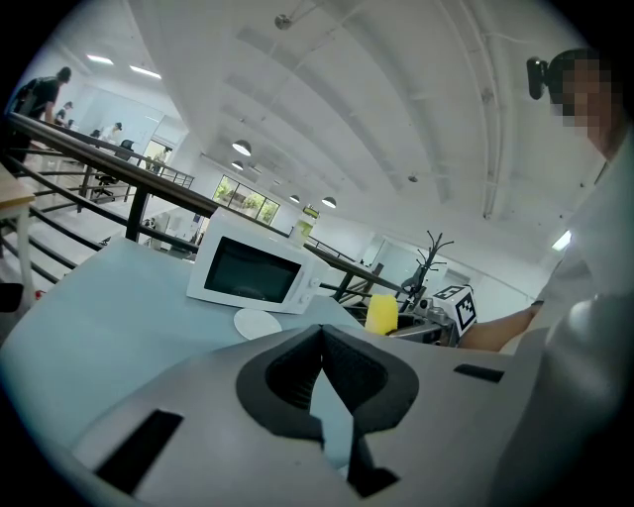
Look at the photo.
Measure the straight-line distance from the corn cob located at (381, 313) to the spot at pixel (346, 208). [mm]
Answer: roughly 5940 millimetres
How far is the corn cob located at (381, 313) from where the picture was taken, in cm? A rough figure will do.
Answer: roughly 21 centimetres
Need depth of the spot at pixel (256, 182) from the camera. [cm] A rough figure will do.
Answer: roughly 597 centimetres
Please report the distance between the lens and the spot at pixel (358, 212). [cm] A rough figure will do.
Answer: roughly 548 centimetres
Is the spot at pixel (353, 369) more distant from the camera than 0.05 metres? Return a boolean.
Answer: true
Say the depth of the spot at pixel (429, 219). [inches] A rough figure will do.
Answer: roughly 150 inches
